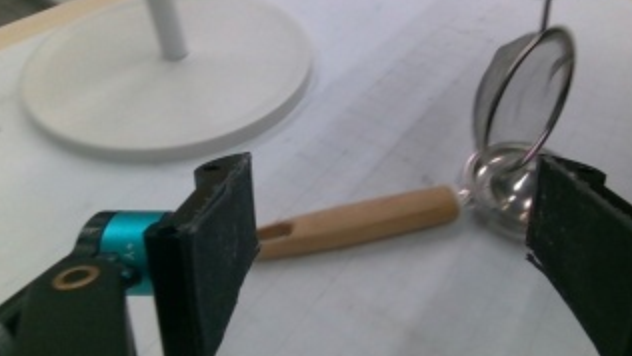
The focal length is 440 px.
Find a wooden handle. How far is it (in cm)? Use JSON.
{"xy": [361, 223], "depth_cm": 22.8}
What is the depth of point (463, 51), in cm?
37.9
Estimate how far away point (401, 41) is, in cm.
38.5
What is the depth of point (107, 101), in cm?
29.2
